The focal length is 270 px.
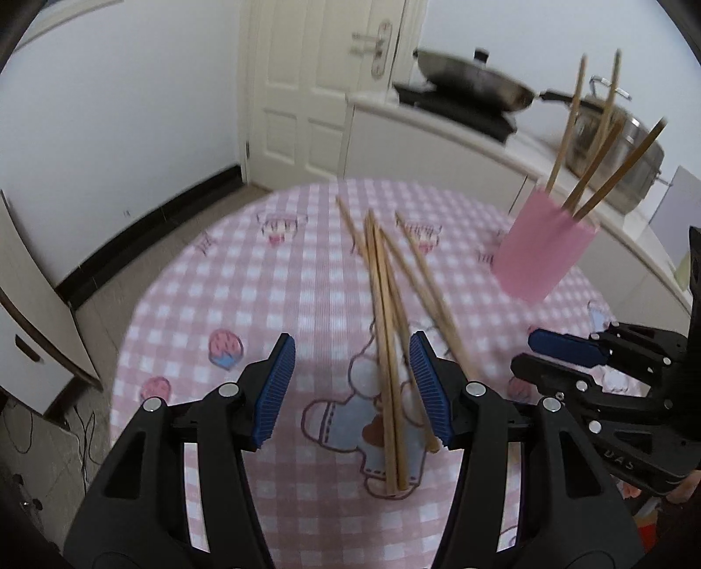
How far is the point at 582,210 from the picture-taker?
6.21 inches

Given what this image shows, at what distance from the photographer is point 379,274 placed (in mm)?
237

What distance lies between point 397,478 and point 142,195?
5.058ft

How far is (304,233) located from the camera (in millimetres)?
267

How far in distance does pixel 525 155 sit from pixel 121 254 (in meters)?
1.696

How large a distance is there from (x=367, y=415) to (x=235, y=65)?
165.4cm

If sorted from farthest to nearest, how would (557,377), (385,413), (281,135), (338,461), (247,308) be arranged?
(281,135)
(247,308)
(385,413)
(338,461)
(557,377)

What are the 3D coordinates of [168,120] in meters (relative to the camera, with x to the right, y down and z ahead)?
(-0.912, -0.745, 0.960)

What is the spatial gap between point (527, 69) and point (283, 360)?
1017 millimetres

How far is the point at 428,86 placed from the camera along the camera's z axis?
0.604 meters

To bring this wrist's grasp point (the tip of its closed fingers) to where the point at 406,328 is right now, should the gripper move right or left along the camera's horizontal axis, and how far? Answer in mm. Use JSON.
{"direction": "right", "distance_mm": 41}

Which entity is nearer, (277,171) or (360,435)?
(360,435)

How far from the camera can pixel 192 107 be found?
1.031m

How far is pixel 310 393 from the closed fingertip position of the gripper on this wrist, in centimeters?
6.1

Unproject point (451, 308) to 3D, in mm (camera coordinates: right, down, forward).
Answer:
(88, 34, 226)

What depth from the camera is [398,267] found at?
0.828 ft

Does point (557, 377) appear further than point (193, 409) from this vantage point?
Yes

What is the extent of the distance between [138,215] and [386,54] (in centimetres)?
140.0

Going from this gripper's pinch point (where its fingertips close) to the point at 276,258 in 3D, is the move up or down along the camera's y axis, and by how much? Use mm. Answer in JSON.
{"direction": "up", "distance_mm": 46}

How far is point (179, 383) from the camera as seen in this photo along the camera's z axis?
146 mm

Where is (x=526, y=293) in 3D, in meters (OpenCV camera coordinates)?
(0.179, 0.024, 0.237)

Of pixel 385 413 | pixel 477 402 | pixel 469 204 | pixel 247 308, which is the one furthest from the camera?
pixel 469 204

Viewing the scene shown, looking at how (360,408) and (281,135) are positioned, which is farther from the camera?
(281,135)

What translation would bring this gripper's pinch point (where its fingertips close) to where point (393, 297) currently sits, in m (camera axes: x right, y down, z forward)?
(0.034, -0.012, 0.091)

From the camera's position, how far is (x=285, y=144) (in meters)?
1.297

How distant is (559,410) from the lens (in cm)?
5.6

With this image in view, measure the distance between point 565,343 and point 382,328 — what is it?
13.0 cm
